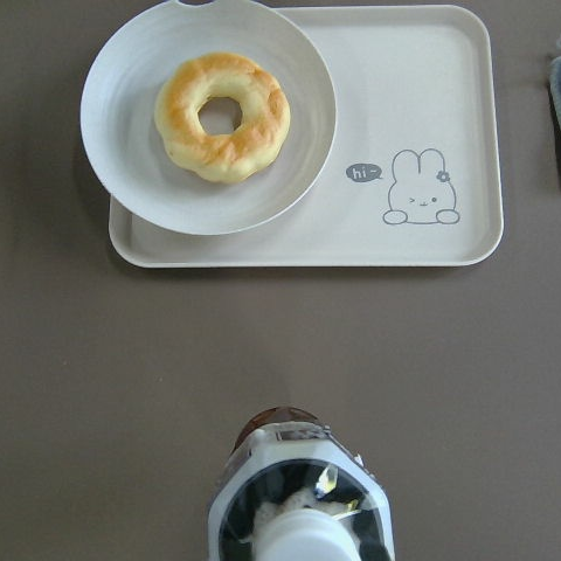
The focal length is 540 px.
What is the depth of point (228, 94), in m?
0.431
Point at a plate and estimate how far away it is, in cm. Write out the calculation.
Pixel: (175, 32)
Edge pixels: (81, 117), (334, 117)
Apparent span = 334 - 81 = 253 px
Physical span ≈ 19.8 cm
Depth = focal length · physical span / apparent span = 540 · 19.8 / 253 = 42.3 cm
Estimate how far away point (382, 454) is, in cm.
40.1
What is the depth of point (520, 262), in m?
0.423
